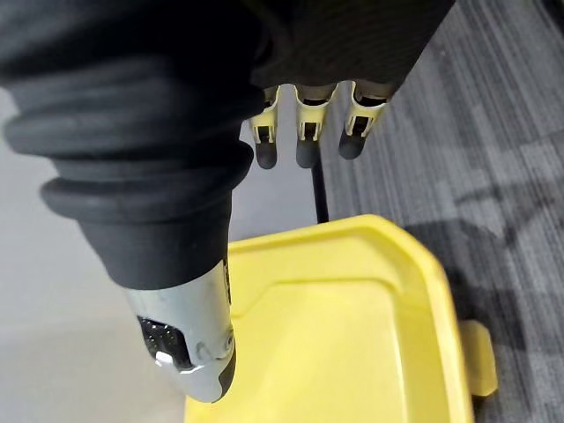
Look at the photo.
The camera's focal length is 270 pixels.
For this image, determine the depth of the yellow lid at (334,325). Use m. ~0.228 m
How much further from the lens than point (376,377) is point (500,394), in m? ~0.242 m
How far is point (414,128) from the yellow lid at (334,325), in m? ~0.590 m
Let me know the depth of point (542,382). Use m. ~0.405 m
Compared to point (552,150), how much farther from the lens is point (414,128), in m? ~0.186 m
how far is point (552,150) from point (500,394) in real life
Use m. ~0.427 m
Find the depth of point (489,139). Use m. ~0.528 m
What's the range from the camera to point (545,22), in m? ~0.490 m
